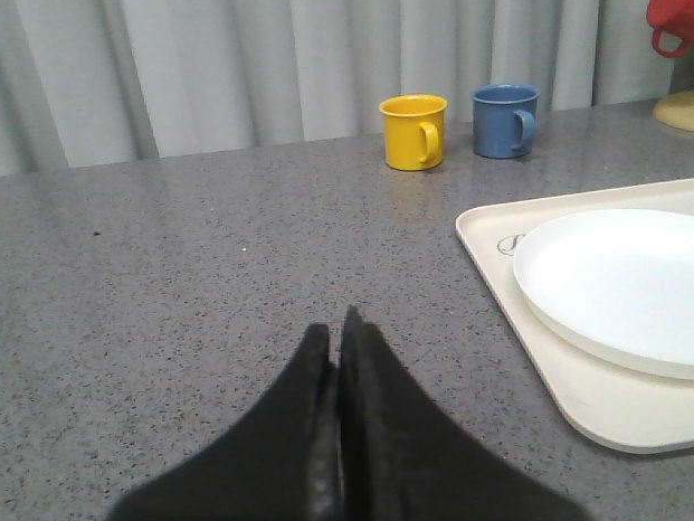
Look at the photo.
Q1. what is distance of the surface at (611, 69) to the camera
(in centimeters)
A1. About 74.5 centimeters.

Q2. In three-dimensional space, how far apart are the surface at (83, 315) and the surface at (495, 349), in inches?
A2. Estimated: 12.3 inches.

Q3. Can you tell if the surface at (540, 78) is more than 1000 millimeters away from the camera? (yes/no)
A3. no

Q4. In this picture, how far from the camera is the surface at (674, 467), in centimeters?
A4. It's 27.4 centimeters away.

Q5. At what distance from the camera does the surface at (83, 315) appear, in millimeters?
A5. 433 millimeters from the camera.

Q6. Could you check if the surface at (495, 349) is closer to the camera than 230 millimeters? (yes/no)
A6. no

